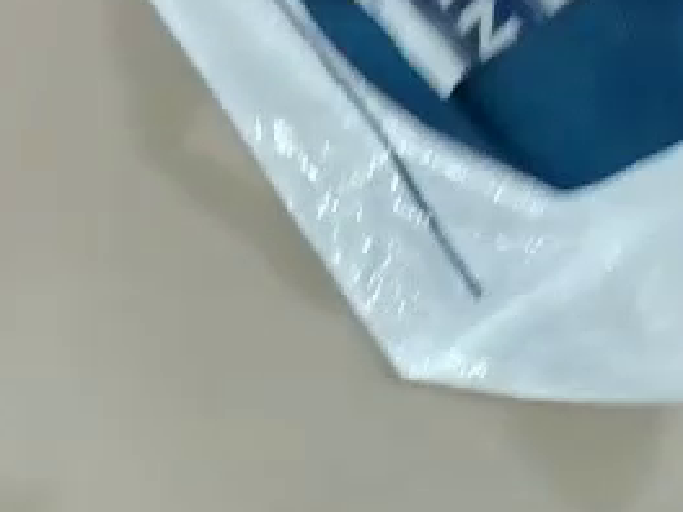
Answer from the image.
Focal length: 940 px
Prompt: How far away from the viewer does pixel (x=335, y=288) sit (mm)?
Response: 320 mm

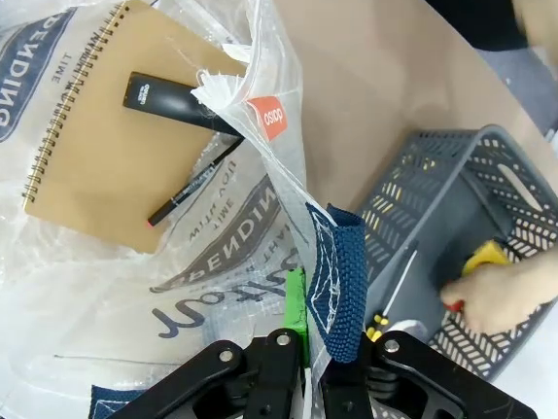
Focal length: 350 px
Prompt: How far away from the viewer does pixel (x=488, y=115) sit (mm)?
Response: 371 mm

